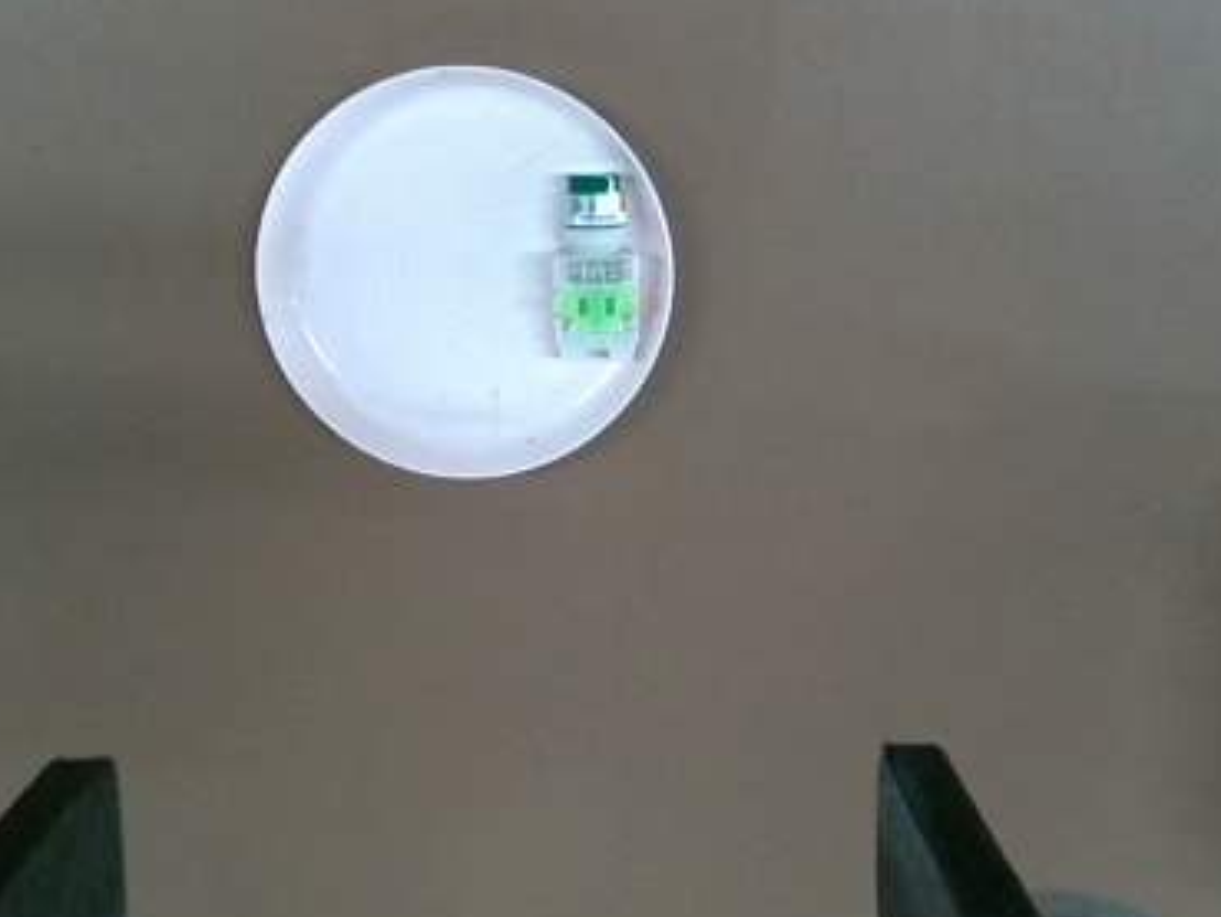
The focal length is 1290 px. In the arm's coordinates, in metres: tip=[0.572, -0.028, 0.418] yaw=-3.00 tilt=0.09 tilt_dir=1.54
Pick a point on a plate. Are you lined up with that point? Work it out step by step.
Plate: at (415, 213)
Where the gripper would land: (579, 275)
Gap right in the image ≈ -0.074 m
Gap up in the image ≈ 0.026 m
Image right, in the arm's axes = (cos(yaw), sin(yaw)) = (cos(-3.00), sin(-3.00)) = (-0.990, -0.141)
Image up, in the arm's axes = (-sin(yaw), cos(yaw)) = (0.141, -0.990)
Move = gap right · image right + gap up · image up = -0.074 · (-0.990, -0.141) + 0.026 · (0.141, -0.990) = (0.077, -0.015) m
Target = tip + move = (0.572, -0.028) + (0.077, -0.015) = (0.649, -0.043) m
Distance to move = √(0.077² + (-0.015)²) = 0.078 m
Lined up (within 0.02 m)? 0.078 ≥ 0.02, so no
